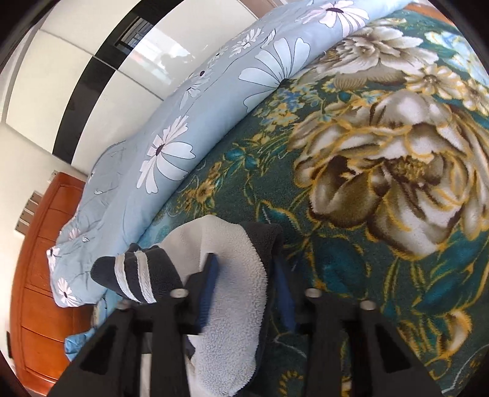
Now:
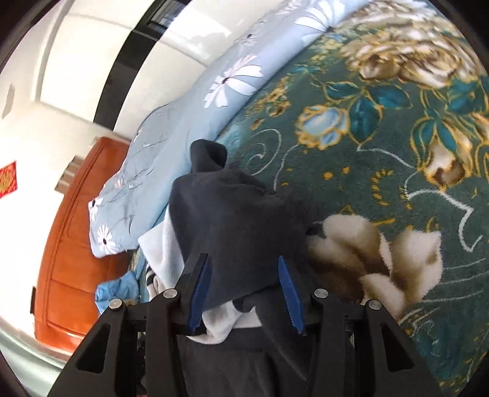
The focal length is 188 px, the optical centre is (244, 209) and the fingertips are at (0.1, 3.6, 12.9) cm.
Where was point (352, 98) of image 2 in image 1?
[288, 251]
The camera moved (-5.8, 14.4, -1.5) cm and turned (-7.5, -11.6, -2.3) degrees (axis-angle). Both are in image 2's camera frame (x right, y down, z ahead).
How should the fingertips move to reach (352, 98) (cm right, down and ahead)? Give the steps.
Same point in image 1: (288, 251)
Lens distortion: too large to triangulate
Depth ~ 15.8 cm
Right of the camera ~ 12.3 cm
Down from the camera ~ -12.6 cm
Offset = (right, down, depth) - fingertips = (12.3, -12.6, 15.8) - (0.1, 3.6, 12.9) = (12.2, -16.2, 2.9) cm
Would closing now pinch that exact spot? no
